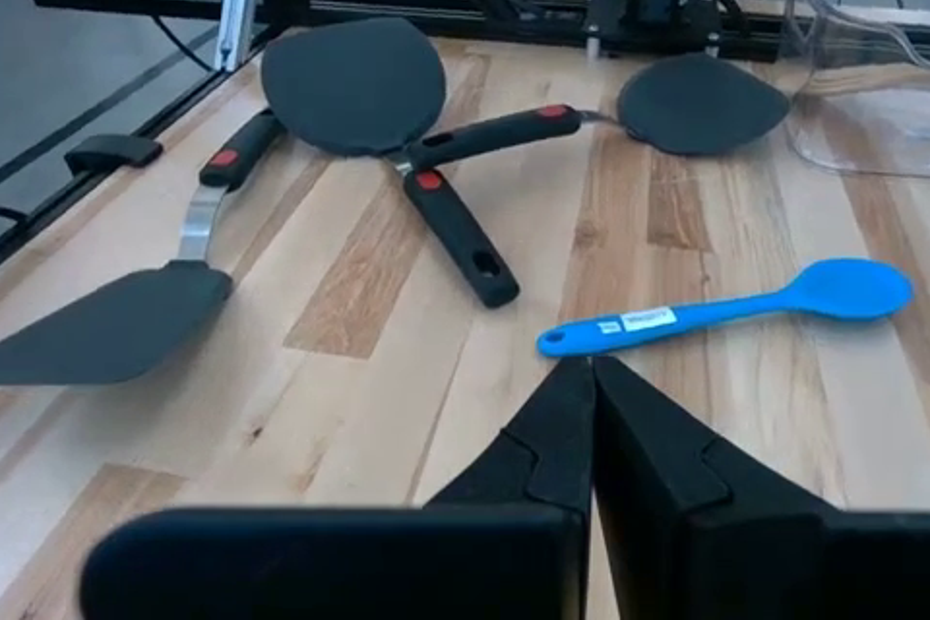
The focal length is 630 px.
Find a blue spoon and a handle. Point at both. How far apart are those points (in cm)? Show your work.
Blue spoon: at (847, 289), depth ≈ 33.1 cm
Handle: at (450, 221), depth ≈ 35.8 cm
Difference across the image ≈ 21.6 cm
Depth difference = 35.8 - 33.1 = 2.7 cm
Straight-line distance = √(difference across the image² + depth difference²) = √(21.6² + 2.7²) = 21.8 cm
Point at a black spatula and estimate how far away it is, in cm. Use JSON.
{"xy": [93, 345], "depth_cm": 26.9}
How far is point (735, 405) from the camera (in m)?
0.290
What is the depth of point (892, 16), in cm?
64.1
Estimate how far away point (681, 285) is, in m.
0.351
